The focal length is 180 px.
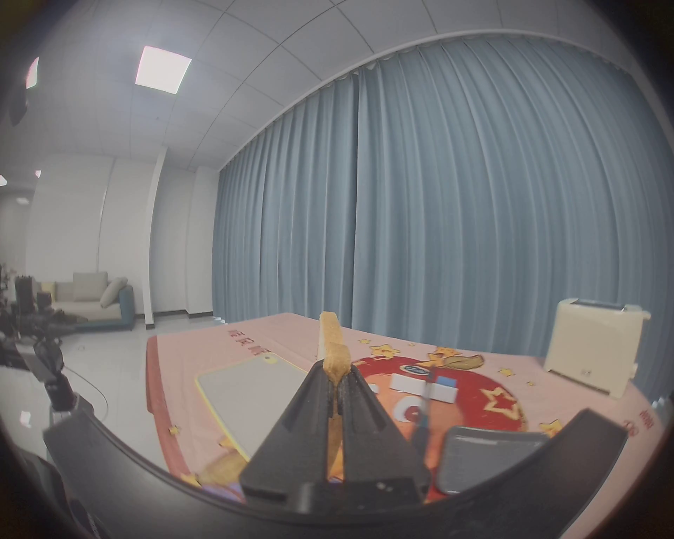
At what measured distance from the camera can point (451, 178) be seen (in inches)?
32.31

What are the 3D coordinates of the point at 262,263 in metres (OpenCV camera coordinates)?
(-0.798, -0.065, 1.880)

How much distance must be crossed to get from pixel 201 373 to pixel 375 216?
1.129 m

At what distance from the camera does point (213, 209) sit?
2.981 metres

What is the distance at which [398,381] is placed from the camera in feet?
0.953

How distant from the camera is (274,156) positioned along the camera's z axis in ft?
6.001

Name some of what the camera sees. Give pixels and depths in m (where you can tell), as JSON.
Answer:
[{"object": "dark grey flat tray", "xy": [484, 457]}, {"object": "bread", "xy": [331, 340], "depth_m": 0.098}]

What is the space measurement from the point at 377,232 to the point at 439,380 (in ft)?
3.075

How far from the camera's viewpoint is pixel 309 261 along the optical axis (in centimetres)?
143.7

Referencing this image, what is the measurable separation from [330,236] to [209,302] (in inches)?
116.60

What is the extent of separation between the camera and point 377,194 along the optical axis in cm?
112.2

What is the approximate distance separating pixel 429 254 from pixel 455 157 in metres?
0.574

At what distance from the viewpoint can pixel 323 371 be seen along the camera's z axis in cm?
8.0

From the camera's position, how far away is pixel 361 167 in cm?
112.3

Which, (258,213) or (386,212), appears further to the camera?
(258,213)

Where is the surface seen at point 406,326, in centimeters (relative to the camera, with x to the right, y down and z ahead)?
(41.6, 34.2, 101.7)

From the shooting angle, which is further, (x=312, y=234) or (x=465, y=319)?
(x=312, y=234)
